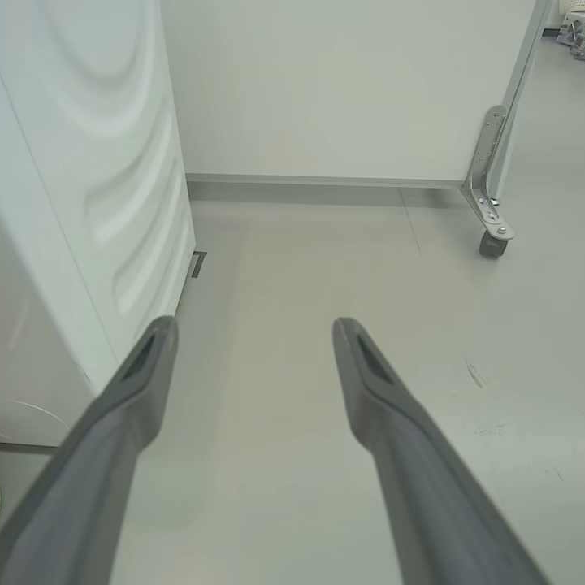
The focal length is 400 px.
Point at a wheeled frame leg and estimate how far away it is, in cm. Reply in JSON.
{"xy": [497, 236], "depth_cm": 71.2}
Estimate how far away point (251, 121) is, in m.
0.779
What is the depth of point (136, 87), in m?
0.455
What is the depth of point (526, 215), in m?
0.855
